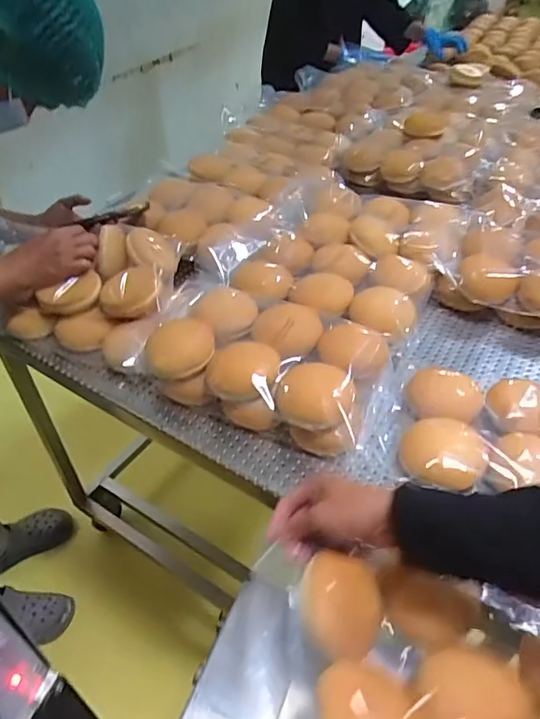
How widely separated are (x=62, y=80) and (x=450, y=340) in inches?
25.62

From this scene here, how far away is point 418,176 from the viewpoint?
111.0cm

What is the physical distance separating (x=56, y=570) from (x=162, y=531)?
0.327m

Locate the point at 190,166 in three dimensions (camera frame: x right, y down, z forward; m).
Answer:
(-0.170, -0.414, 1.105)

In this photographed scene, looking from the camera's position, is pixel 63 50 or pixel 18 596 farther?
pixel 18 596

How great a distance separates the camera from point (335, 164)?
46.28 inches

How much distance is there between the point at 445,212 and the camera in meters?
0.928

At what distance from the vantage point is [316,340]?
2.405ft

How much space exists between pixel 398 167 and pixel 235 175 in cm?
35.5

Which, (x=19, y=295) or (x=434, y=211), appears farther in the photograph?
(x=434, y=211)

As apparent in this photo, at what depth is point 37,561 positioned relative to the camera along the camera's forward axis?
4.457 ft

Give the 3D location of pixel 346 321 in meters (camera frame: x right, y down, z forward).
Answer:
(0.108, -0.054, 0.727)

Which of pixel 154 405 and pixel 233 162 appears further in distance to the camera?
pixel 233 162

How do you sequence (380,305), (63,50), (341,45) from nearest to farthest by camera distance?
(63,50) < (380,305) < (341,45)

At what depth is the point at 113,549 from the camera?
1403 millimetres

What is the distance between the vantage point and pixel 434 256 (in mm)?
852

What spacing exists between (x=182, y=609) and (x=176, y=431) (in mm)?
791

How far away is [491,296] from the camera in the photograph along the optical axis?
815 mm

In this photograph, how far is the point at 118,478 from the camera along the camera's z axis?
1.409 metres

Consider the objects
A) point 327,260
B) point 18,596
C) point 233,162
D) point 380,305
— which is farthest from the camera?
point 18,596

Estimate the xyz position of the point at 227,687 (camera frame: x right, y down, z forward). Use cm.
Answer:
(-4.2, 32.3, 50.7)

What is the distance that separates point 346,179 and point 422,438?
786 mm

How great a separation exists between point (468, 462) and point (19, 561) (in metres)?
1.213
